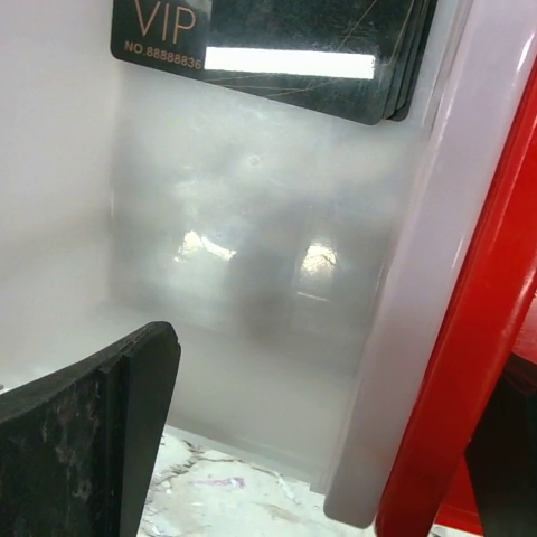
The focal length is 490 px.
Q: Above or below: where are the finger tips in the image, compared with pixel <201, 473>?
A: above
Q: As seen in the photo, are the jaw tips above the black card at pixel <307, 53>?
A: no
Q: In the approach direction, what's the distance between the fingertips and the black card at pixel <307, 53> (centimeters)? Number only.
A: 5
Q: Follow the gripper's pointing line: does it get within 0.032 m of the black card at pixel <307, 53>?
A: no
